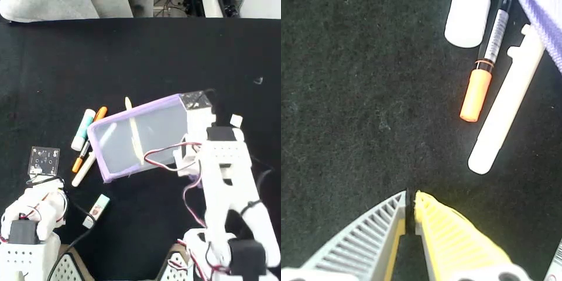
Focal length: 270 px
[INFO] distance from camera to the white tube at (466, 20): 15 cm
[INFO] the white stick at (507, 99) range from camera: 14 cm
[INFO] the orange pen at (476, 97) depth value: 15 cm
